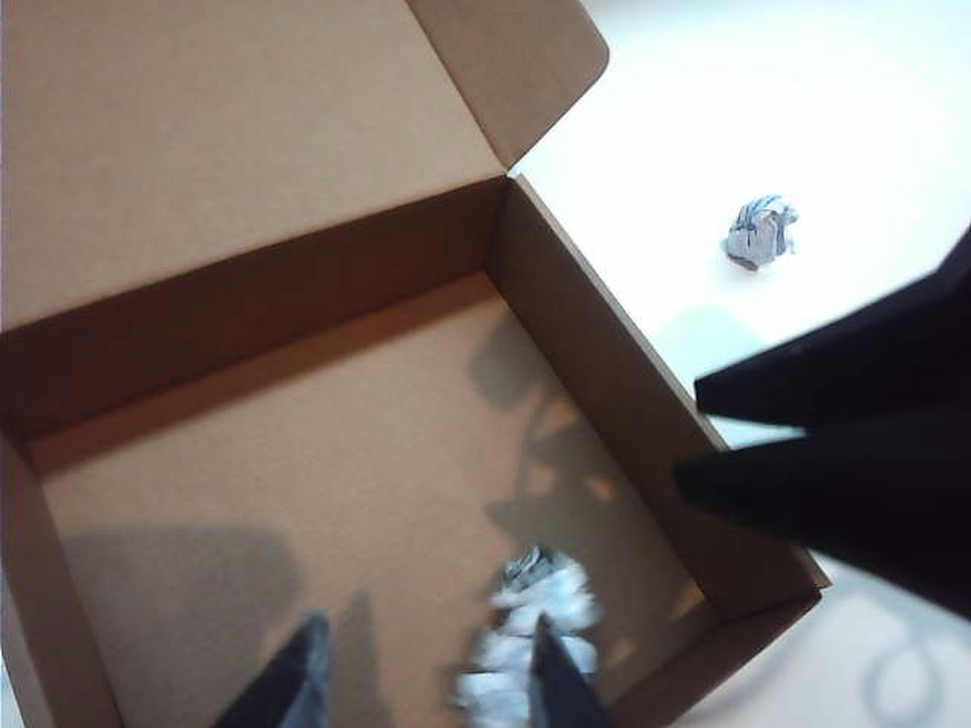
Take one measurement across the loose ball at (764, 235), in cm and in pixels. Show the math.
Actual span ≈ 3.1 cm
Edges: (740, 211), (783, 254)
Span in pixels = √((783 - 740)² + (254 - 211)²) = 61 px
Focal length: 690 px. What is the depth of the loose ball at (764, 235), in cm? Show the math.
Depth = focal length × actual span / span in pixels = 690 × 3.1 / 61 = 35.1 cm
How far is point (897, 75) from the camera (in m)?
0.474
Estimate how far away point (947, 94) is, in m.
0.477
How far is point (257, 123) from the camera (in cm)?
25.3
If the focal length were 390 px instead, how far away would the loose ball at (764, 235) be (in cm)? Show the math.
Depth = focal length × actual span / span in pixels = 390 × 3.1 / 61 = 19.8 cm
